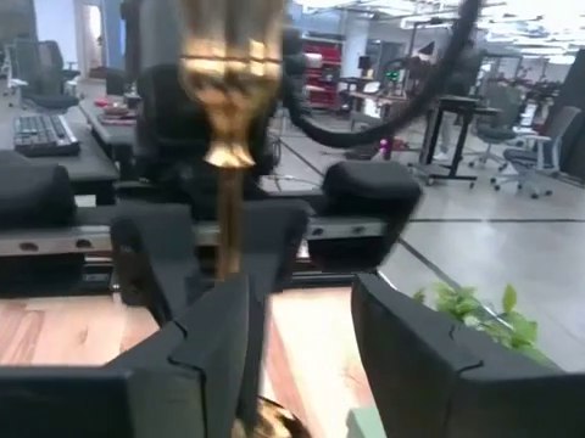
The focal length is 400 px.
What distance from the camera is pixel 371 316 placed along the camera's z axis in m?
0.090

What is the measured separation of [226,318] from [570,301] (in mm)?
2921

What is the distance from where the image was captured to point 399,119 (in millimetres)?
133

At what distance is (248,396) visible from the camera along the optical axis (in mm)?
129

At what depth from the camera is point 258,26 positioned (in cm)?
9.4

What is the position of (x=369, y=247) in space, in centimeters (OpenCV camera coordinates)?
(3.8, 1.4, 20.2)

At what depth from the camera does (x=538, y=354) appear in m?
0.363

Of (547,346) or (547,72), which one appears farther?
(547,72)

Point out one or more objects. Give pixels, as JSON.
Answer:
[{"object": "gold stem", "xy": [227, 183]}]

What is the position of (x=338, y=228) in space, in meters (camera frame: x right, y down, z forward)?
(0.021, 0.004, 0.186)

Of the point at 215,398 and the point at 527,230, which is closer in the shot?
the point at 215,398

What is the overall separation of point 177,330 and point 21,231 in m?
0.113

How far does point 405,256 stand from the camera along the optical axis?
2698mm

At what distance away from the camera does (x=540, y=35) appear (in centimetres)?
475.5

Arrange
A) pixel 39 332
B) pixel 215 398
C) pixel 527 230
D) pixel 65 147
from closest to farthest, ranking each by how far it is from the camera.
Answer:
pixel 215 398, pixel 39 332, pixel 65 147, pixel 527 230

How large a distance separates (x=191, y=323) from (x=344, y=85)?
18.007 feet

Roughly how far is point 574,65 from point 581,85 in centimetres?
24.8

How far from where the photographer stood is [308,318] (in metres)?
0.583
